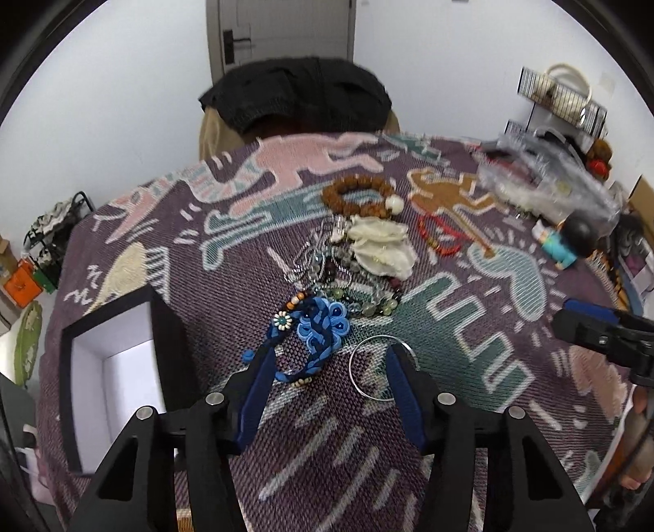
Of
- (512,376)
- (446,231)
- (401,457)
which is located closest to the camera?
(401,457)

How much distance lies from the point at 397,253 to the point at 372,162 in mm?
214

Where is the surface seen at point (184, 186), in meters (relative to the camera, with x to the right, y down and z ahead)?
(-0.215, -0.146, 0.310)

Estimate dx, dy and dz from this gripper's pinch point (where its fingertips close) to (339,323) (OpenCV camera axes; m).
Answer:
(0.007, -0.007, 0.048)

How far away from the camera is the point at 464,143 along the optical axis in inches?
17.32

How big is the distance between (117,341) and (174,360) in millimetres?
83

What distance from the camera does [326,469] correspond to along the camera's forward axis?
5.05 inches

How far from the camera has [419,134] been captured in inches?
40.74

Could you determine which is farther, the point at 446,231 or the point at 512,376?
the point at 446,231

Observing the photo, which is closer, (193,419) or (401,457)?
(193,419)

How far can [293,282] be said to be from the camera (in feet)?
0.708

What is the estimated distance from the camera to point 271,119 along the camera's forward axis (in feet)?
1.515

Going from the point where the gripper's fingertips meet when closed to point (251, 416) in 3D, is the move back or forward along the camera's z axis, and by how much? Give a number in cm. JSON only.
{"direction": "back", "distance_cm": 5.6}

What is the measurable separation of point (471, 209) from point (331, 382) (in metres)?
0.291

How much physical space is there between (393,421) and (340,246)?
162 millimetres

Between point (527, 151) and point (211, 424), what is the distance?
21.70 inches

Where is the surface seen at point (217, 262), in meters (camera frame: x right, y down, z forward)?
(-0.109, -0.021, 0.228)

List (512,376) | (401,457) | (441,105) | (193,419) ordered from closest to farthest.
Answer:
(193,419) → (401,457) → (512,376) → (441,105)

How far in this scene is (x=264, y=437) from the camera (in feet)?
0.459

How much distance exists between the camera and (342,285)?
0.215 m

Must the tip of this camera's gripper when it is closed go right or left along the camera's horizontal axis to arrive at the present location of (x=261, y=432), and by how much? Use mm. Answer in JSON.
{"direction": "left", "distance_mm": 45}

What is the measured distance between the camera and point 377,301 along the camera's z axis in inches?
7.48

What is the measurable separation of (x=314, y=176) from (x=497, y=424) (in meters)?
0.342

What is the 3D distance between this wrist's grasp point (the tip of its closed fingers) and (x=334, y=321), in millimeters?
49

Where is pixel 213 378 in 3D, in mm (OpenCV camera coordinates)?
(-85, 69, 162)

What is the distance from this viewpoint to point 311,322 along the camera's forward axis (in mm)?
179
